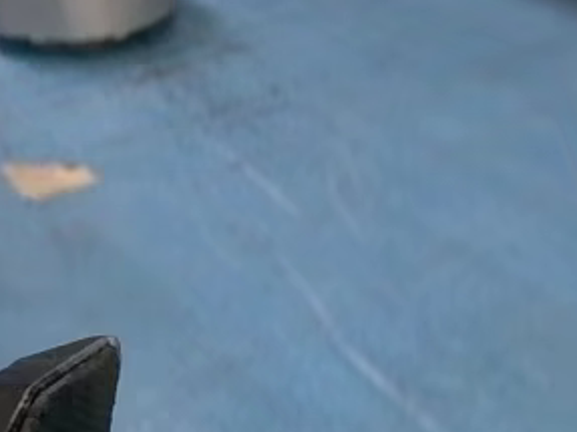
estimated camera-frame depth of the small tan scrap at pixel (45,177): 27.0 cm.
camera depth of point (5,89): 32.5 cm.
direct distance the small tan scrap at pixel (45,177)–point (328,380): 12.9 cm.
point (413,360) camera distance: 20.5 cm.
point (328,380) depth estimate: 19.8 cm.
